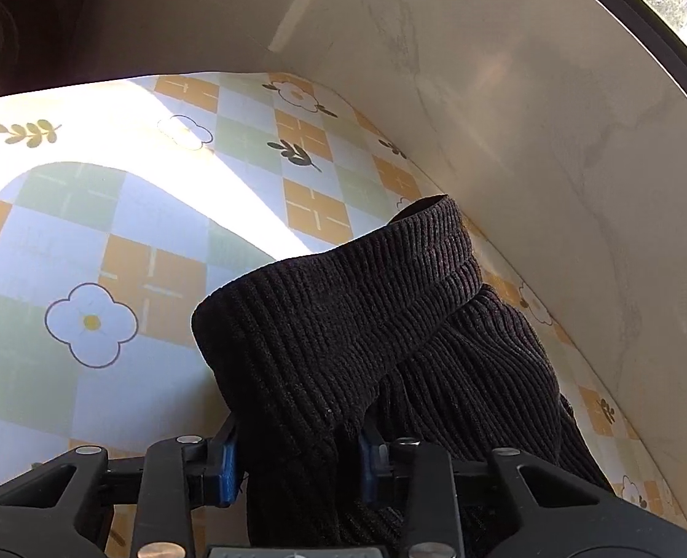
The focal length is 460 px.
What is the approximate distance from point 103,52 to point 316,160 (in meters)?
0.573

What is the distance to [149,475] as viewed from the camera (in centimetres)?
7.8

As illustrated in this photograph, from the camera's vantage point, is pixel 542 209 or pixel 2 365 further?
pixel 542 209

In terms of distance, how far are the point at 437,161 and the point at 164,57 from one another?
17.44 inches

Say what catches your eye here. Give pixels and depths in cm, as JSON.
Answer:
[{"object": "marble wall", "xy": [550, 108], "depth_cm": 40.5}]

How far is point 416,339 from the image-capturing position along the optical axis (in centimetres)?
16.9

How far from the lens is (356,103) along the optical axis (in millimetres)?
509

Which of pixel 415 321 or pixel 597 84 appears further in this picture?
pixel 597 84

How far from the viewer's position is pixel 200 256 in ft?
0.765

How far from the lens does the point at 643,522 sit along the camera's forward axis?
0.057 metres

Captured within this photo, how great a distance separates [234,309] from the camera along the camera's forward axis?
128 mm

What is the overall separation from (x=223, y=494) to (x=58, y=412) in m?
0.090

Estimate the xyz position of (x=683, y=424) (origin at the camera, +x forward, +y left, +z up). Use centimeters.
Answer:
(42.7, -42.5, -16.7)

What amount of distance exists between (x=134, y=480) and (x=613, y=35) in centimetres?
48.7

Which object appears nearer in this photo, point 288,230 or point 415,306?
point 415,306

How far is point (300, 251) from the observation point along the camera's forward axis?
0.284 m

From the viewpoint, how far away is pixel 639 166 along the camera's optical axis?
37.7cm

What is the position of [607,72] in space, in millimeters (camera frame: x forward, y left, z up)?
(357, -259, 203)
